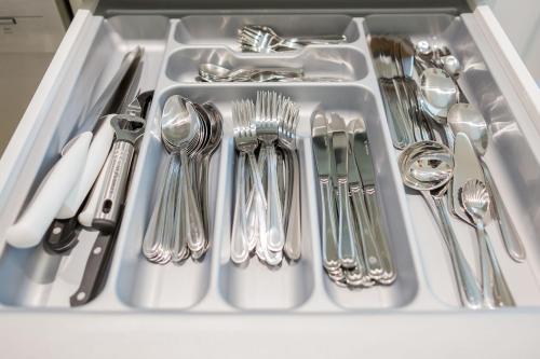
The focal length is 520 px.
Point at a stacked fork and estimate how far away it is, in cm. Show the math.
Location: (278, 187)
Endpoints: (267, 92), (269, 264)
Apparent size = √((269 - 267)² + (264 - 92)²) = 172 px
Real size ≈ 17.7 cm
Depth = focal length · real size / apparent size = 520 · 17.7 / 172 = 53.5 cm
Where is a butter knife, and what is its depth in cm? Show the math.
Location: (373, 199)
Endpoints: (358, 120), (388, 284)
Apparent size = √((388 - 358)² + (284 - 120)²) = 167 px
Real size ≈ 17.2 cm
Depth = focal length · real size / apparent size = 520 · 17.2 / 167 = 53.6 cm
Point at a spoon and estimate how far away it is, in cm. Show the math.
Location: (433, 187)
Endpoints: (418, 143), (474, 307)
Apparent size = √((474 - 418)² + (307 - 143)²) = 173 px
Real size ≈ 17.7 cm
Depth = focal length · real size / apparent size = 520 · 17.7 / 173 = 53.2 cm
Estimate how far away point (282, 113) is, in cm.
58.5
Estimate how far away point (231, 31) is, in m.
0.690
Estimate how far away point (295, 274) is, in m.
0.489
